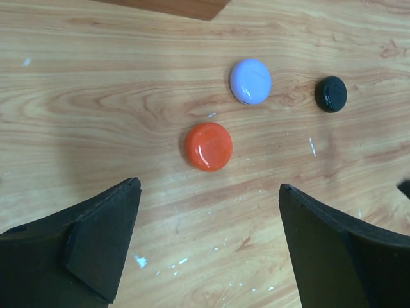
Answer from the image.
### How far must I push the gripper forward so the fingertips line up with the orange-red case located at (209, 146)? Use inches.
3.2 in.

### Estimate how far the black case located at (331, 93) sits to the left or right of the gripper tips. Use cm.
Something like 15.7 cm right.

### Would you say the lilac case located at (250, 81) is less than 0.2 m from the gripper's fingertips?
Yes

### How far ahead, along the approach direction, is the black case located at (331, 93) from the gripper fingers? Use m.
About 0.195 m, forward only.

